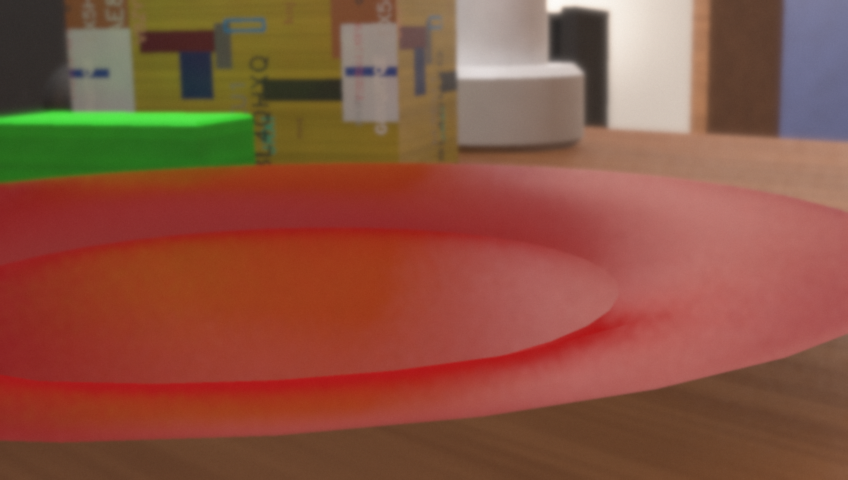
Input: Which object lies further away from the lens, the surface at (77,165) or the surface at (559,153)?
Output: Out of the surface at (77,165) and the surface at (559,153), the one further from the camera is the surface at (559,153).
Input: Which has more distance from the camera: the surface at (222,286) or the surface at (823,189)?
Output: Of the surface at (823,189) and the surface at (222,286), the one with the larger depth is the surface at (823,189).
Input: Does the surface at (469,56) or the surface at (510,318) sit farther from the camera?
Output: Of the surface at (469,56) and the surface at (510,318), the one sitting further away is the surface at (469,56).
